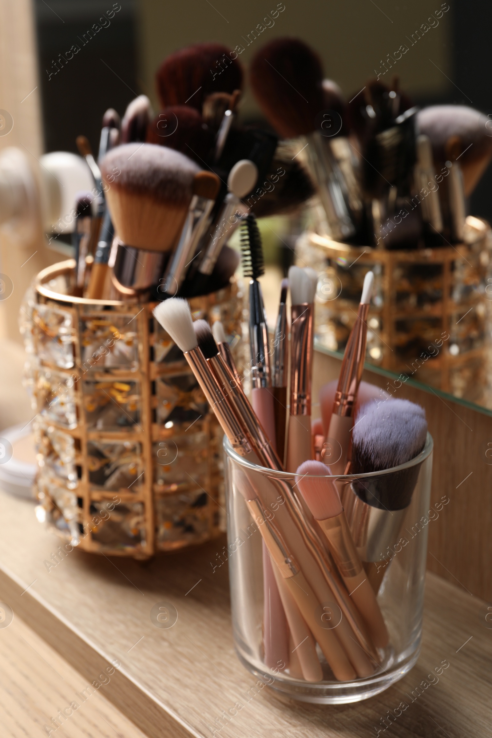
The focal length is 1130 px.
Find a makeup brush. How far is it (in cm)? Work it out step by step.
Pixel: (263, 486)
Edge pixels: (169, 300), (372, 669)
Span in the image = sqrt((372 - 169)^2 + (669 - 300)^2) = 421 px
Physical span: about 16.0 cm
Depth = focal length * physical span / span in the image = 1130 * 16.0 / 421 = 42.9 cm
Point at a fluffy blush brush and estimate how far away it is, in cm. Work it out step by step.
Pixel: (383, 491)
Edge pixels: (375, 591), (394, 399)
Span in the image = sqrt((394 - 375)^2 + (591 - 399)^2) = 193 px
Physical span: about 7.2 cm
Depth = focal length * physical span / span in the image = 1130 * 7.2 / 193 = 42.2 cm
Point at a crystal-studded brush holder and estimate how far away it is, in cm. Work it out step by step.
Pixel: (122, 420)
Edge pixels: (71, 260), (155, 553)
Span in the image = sqrt((155 - 71)^2 + (553 - 260)^2) = 305 px
Physical span: about 13.8 cm
Depth = focal length * physical span / span in the image = 1130 * 13.8 / 305 = 51.1 cm
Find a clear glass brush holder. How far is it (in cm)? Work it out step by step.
Pixel: (374, 549)
Edge pixels: (286, 695), (428, 434)
Span in the image = sqrt((428 - 286)^2 + (695 - 434)^2) = 297 px
Physical span: about 11.7 cm
Depth = focal length * physical span / span in the image = 1130 * 11.7 / 297 = 44.5 cm
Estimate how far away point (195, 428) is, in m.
0.513
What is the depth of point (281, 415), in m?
0.448
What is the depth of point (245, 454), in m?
0.431
